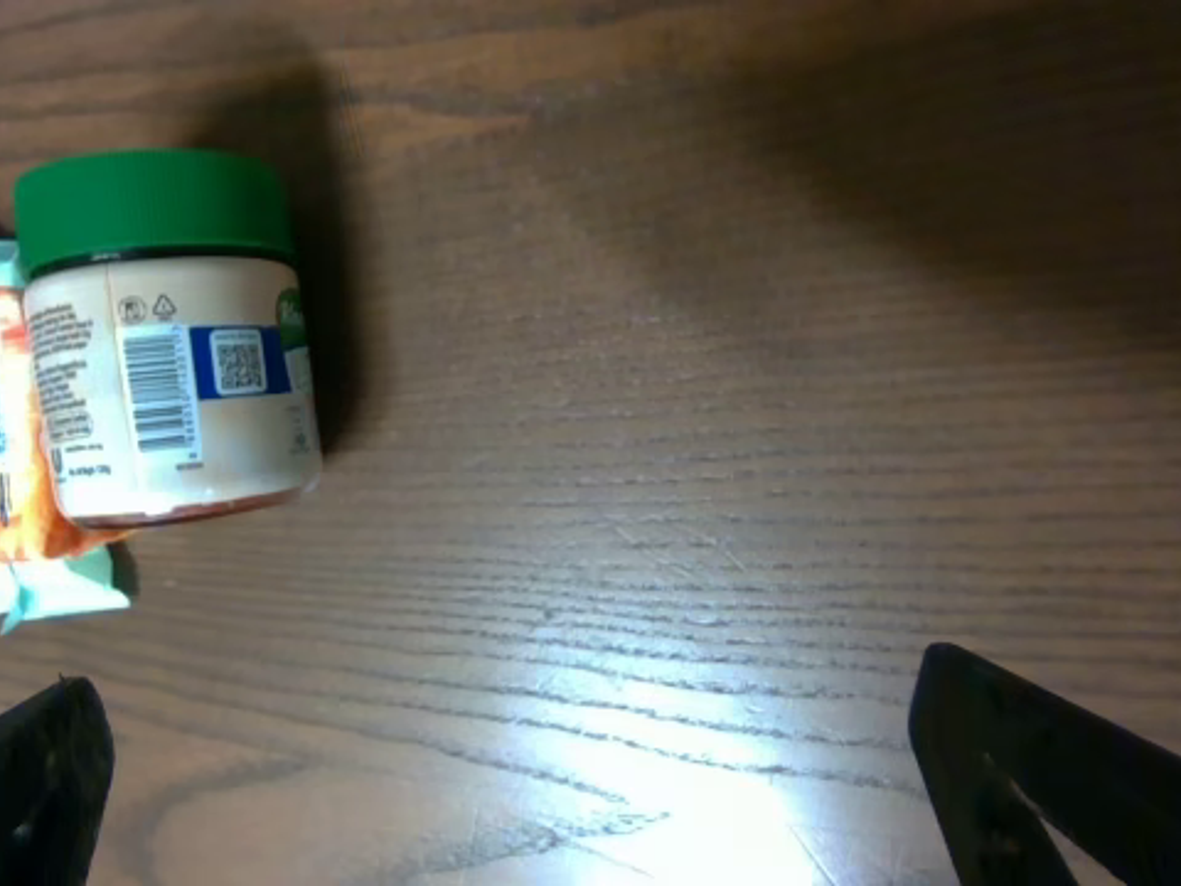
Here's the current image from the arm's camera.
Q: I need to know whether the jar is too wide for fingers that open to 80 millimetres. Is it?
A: No.
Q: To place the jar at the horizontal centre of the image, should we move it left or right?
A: Right.
